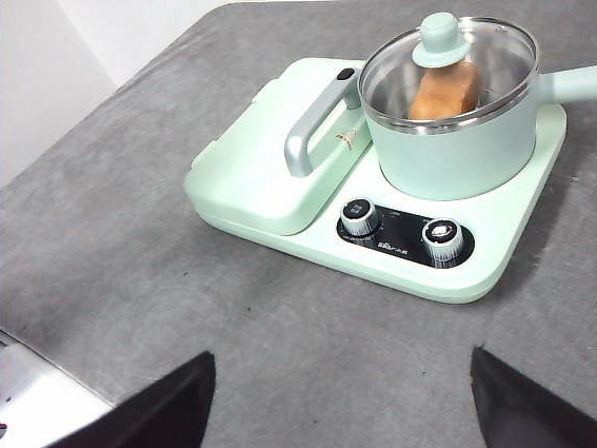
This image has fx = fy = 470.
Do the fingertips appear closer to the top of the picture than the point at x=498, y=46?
No.
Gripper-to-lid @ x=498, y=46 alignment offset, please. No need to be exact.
Move 140 mm to the right and 88 mm up to align with the lid @ x=498, y=46.
